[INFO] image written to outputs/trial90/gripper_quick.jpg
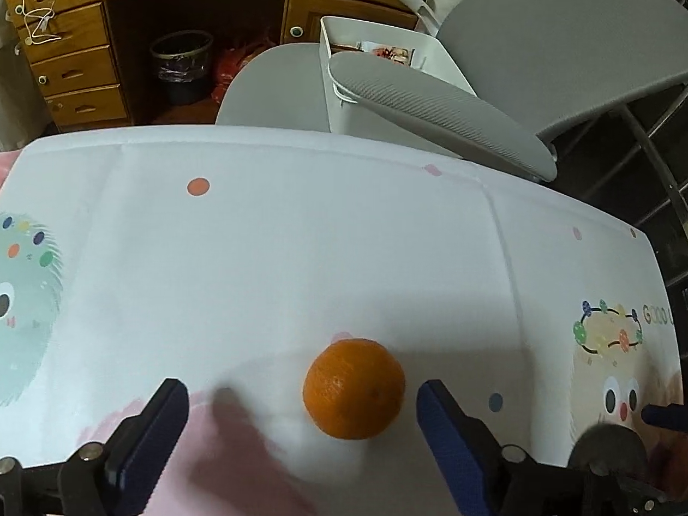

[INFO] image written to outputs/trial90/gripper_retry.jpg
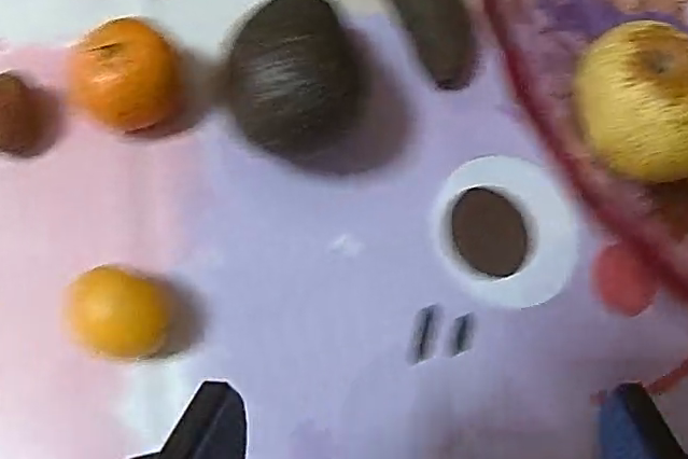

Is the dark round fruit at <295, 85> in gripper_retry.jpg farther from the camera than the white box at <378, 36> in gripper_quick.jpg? No.
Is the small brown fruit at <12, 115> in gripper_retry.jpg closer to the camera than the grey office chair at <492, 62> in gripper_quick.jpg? Yes.
